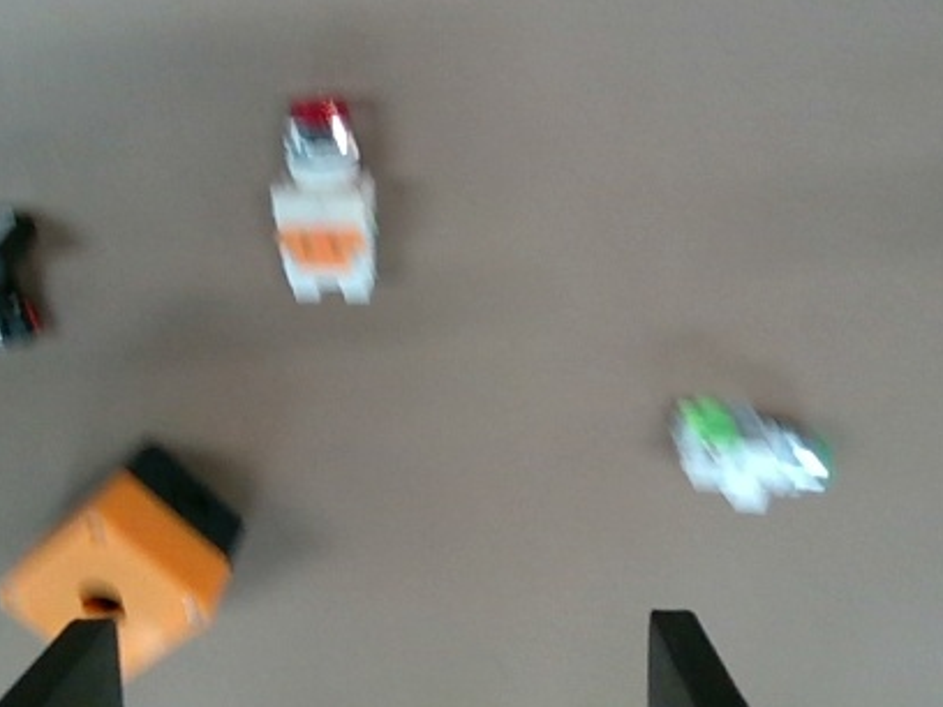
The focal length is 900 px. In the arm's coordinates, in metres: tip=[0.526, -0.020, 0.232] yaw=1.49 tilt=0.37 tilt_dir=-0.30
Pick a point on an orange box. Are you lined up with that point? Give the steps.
Orange box: at (144, 553)
Spot straight below the gripper: (467, 196)
Error right in the image: about -0.142 m
Error up in the image: about -0.146 m
Image right, in the arm's axes = (cos(yaw), sin(yaw)) = (cos(1.49), sin(1.49)) = (0.081, 0.997)
Image up, in the arm's axes = (-sin(yaw), cos(yaw)) = (-0.997, 0.081)
Move = error right * image right + error up * image up = -0.142 * (0.081, 0.997) + (-0.146) * (-0.997, 0.081) = (0.134, -0.153) m
Goal = tip + move = (0.526, -0.020) + (0.134, -0.153) = (0.660, -0.173) m
Distance to move = sqrt(0.134^2 + (-0.153)^2) = 0.203 m
Lined up (within 0.02 m)? 0.203 >= 0.02, so no
